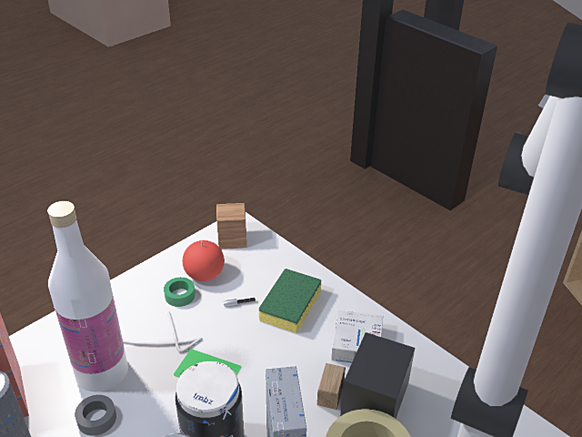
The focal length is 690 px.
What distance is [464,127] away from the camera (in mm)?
2182

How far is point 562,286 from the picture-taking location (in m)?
2.106

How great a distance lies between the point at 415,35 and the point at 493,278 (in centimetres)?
79.5

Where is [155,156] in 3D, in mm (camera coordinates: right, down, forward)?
(-515, -236, 2629)

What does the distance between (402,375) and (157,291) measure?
441 millimetres

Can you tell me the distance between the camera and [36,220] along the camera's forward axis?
2322 mm

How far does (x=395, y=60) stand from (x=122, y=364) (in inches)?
62.29

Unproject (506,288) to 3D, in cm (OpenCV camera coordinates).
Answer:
(21.4, 6.9, 68.6)

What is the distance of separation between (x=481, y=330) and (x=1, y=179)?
1.732 m

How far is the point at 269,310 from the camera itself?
1.075m

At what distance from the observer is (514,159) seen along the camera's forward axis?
2.396 ft

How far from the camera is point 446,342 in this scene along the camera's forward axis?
1927mm

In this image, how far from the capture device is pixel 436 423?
0.952 metres

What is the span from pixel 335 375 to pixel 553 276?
400 millimetres

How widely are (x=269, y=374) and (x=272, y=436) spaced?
72 mm

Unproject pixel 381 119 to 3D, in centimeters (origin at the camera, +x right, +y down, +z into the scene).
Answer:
(31.9, -34.8, 243.6)

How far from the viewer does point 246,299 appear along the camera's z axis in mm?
1121

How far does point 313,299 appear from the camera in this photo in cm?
111.2
